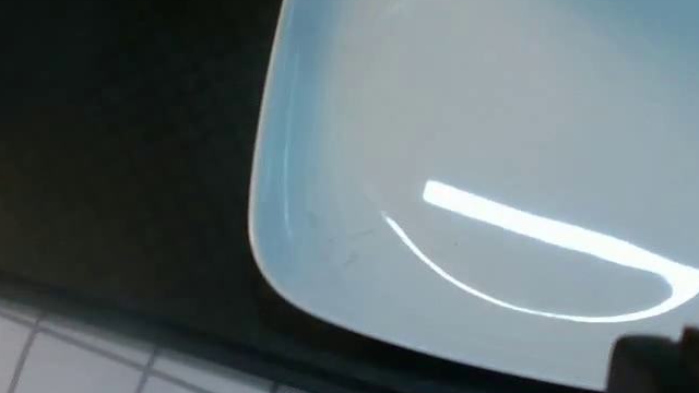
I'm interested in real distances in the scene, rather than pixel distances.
distance from pixel (353, 336) to pixel (348, 340) is roughly 0.2 centimeters
Pixel (353, 336) is at a depth of 37.3 centimeters.
Relative to the camera, pixel (185, 64) sits at a depth of 40.7 centimeters.
The distance from the camera to pixel (434, 231) is 38.3 centimeters.
Pixel (348, 340) is at a depth of 37.3 centimeters.
Pixel (42, 94) is at a depth of 40.6 centimeters.
